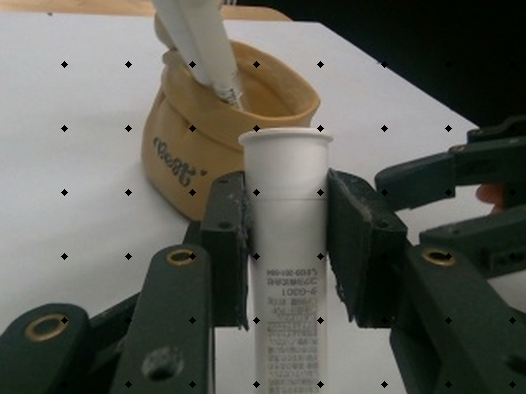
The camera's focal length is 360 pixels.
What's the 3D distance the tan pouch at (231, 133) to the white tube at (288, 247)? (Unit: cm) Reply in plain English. Measured in 3D, the distance from the tan pouch at (231, 133) to the white tube at (288, 247) is 7.4 cm.
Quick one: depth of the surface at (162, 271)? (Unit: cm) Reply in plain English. The distance between the lens and the surface at (162, 271) is 6.7 cm.
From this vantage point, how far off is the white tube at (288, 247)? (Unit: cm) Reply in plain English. Measured from the camera, the white tube at (288, 247) is 9.6 cm away.
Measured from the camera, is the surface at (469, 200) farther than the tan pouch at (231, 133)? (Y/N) Y
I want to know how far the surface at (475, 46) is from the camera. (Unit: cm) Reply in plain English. The range from the camera to the surface at (475, 46) is 87.5 cm.
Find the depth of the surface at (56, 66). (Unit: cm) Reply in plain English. The depth of the surface at (56, 66) is 26.3 cm.
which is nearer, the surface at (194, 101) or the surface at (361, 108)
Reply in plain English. The surface at (194, 101) and the surface at (361, 108) differ in depth, and the closer of them is the surface at (194, 101).
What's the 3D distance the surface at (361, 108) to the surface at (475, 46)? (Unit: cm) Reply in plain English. The surface at (361, 108) and the surface at (475, 46) sit about 69.3 cm from each other.
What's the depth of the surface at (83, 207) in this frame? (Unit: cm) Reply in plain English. By my estimate, the surface at (83, 207) is 18.2 cm from the camera.
